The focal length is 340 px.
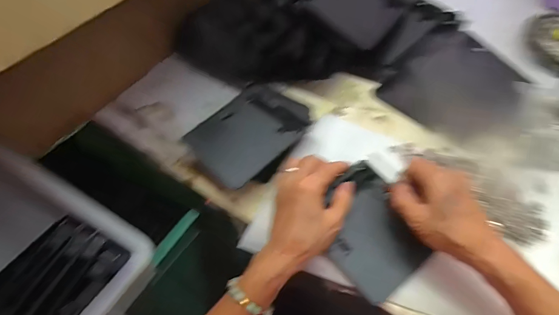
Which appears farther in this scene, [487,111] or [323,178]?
[487,111]

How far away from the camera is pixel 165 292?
0.530 meters

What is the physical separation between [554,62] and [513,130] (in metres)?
0.142

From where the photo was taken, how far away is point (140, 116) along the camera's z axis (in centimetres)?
51.7

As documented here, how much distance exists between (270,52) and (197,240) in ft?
1.005

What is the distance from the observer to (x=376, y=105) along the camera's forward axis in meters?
0.491

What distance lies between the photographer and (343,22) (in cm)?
47.3

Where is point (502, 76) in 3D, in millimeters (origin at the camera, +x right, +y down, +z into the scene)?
(324, -118, 472)

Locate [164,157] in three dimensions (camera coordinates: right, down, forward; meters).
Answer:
(-0.154, 0.001, 0.483)

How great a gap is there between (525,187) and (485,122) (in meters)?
0.115

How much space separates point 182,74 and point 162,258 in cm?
28.3

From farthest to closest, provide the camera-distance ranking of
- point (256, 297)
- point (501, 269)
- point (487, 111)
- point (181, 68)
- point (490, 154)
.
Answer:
1. point (181, 68)
2. point (487, 111)
3. point (490, 154)
4. point (256, 297)
5. point (501, 269)

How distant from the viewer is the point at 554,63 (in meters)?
0.471

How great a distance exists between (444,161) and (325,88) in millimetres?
208

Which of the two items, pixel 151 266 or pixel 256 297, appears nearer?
pixel 256 297

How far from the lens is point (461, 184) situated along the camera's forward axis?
294 millimetres

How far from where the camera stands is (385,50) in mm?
496

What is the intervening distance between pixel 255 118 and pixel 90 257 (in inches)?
9.18

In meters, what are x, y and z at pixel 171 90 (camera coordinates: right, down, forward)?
(-0.162, -0.101, 0.547)

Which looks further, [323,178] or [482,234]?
[323,178]

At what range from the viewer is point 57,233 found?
37.3 centimetres

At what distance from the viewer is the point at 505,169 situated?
39.4 centimetres

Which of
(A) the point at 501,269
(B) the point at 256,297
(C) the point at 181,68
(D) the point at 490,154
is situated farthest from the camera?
(C) the point at 181,68
